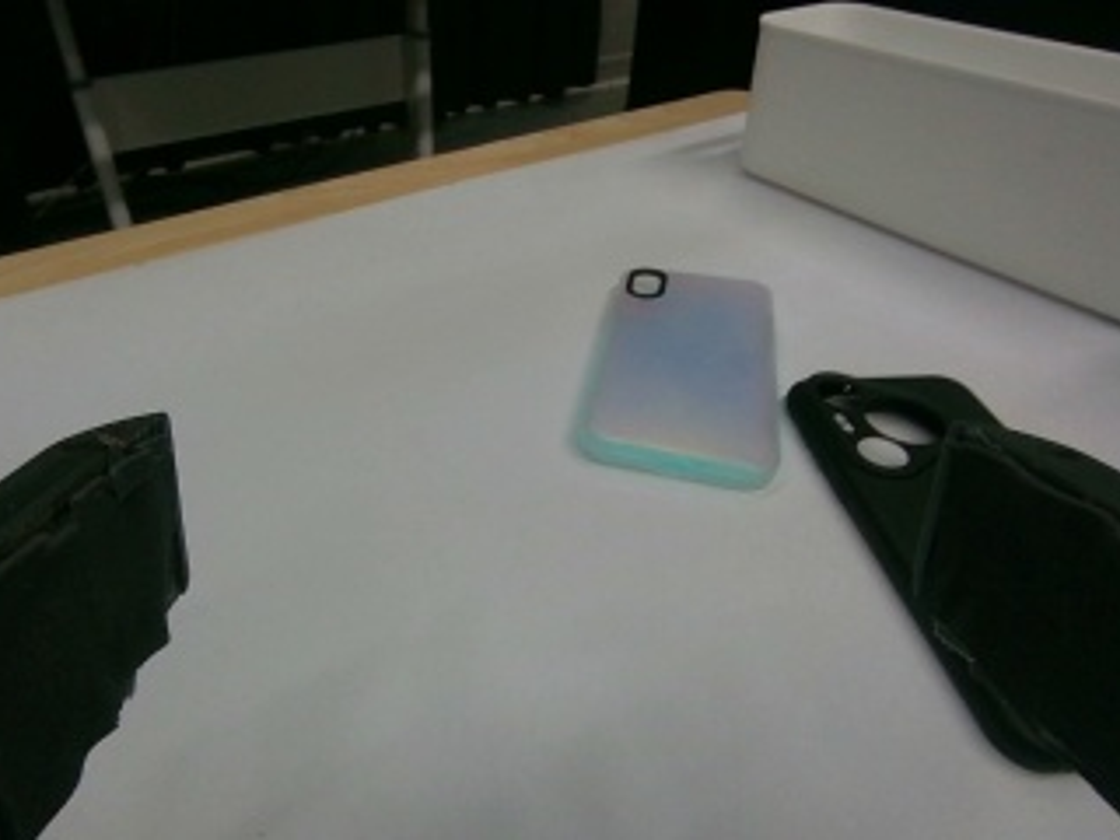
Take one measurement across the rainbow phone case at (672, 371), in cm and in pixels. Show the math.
True size ≈ 7.6 cm
Edge pixels: (594, 357), (776, 391)
Size in pixels = √((776 − 594)² + (391 − 357)²) = 185 px
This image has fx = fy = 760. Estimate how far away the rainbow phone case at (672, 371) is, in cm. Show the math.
Depth = focal length × true size / size in pixels = 760 × 7.6 / 185 = 31.2 cm
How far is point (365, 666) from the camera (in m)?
0.218
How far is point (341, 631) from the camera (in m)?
0.227
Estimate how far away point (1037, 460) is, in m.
0.072
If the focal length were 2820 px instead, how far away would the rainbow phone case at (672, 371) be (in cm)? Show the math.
Depth = focal length × true size / size in pixels = 2820 × 7.6 / 185 = 115.8 cm
